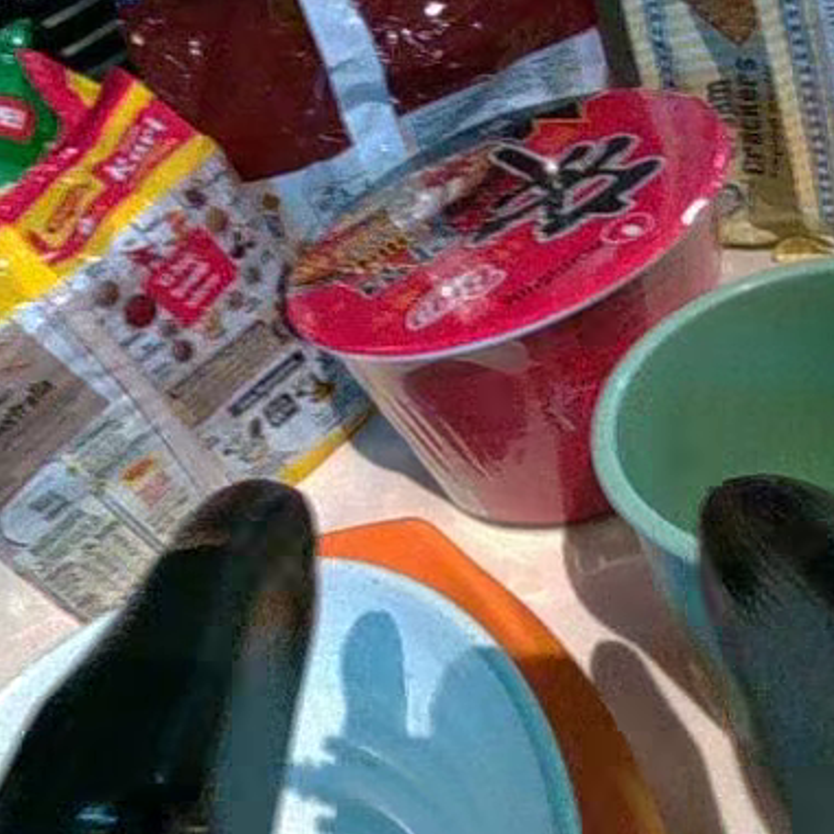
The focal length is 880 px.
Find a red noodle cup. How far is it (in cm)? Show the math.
Position in the image: (482, 287)
Edge pixels: (400, 432), (726, 133)
Size in the image = √((726 − 400)² + (432 − 133)²) = 442 px
Actual size ≈ 12.1 cm
Distance = focal length × actual size / size in the image = 880 × 12.1 / 442 = 24.1 cm
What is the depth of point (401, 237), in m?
0.267
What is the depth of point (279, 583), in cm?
8.6
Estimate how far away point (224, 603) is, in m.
0.075
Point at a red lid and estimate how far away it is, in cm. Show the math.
Position in the image: (541, 209)
Edge pixels: (299, 332), (718, 122)
Size in the image = √((718 − 299)² + (332 − 122)²) = 469 px
Actual size ≈ 12.8 cm
Distance = focal length × actual size / size in the image = 880 × 12.8 / 469 = 24.0 cm
